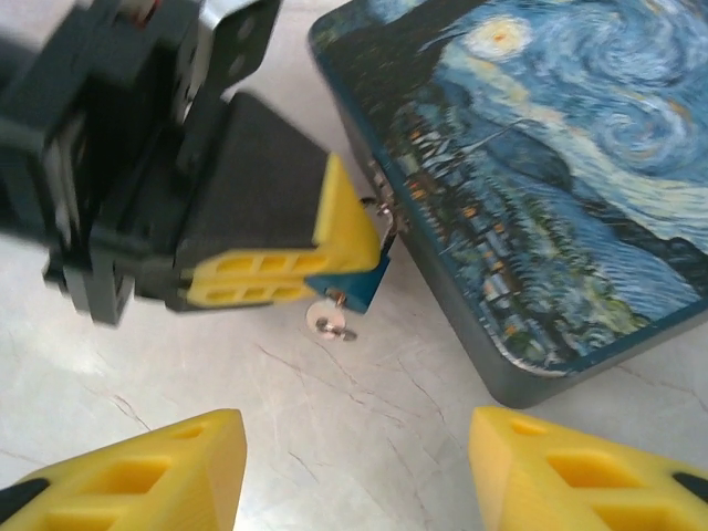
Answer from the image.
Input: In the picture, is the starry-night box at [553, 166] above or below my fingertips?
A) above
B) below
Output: A
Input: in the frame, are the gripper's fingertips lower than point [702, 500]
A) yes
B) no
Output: B
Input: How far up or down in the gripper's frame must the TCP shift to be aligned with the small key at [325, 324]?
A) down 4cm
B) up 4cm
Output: A
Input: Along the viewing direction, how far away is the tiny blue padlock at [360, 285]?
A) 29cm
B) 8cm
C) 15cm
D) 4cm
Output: C
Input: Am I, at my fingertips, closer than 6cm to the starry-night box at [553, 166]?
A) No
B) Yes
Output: A
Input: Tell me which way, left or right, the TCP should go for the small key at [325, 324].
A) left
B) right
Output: A
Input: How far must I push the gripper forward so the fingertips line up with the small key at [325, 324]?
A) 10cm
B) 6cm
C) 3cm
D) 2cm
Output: A
